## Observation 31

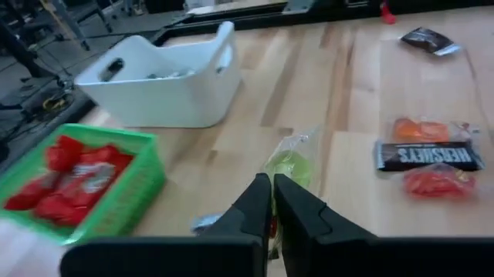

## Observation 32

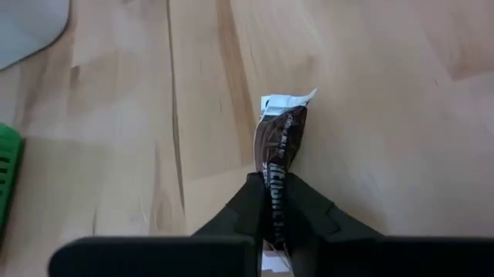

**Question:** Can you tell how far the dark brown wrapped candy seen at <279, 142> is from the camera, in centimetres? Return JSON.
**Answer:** {"estimate_cm": 10.2}

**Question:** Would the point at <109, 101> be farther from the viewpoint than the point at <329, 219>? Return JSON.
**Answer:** {"estimate": true}

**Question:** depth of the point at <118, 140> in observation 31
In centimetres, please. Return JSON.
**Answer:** {"estimate_cm": 26.6}

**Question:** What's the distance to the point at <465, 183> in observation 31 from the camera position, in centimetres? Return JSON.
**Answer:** {"estimate_cm": 17.8}

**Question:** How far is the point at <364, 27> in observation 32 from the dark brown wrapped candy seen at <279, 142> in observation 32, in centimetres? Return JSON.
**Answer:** {"estimate_cm": 7.8}

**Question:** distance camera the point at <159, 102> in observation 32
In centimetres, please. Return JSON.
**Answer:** {"estimate_cm": 15.0}

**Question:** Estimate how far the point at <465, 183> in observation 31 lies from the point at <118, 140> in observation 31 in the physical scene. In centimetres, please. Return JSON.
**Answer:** {"estimate_cm": 31.0}

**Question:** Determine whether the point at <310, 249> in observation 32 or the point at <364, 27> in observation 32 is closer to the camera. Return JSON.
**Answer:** {"estimate": "point at <310, 249> in observation 32"}

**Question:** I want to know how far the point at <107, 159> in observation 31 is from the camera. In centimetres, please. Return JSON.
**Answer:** {"estimate_cm": 25.5}

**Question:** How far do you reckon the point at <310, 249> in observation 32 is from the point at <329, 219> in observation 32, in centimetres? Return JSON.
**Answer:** {"estimate_cm": 1.1}

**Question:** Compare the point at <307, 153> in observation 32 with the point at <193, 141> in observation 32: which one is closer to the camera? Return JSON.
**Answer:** {"estimate": "point at <307, 153> in observation 32"}

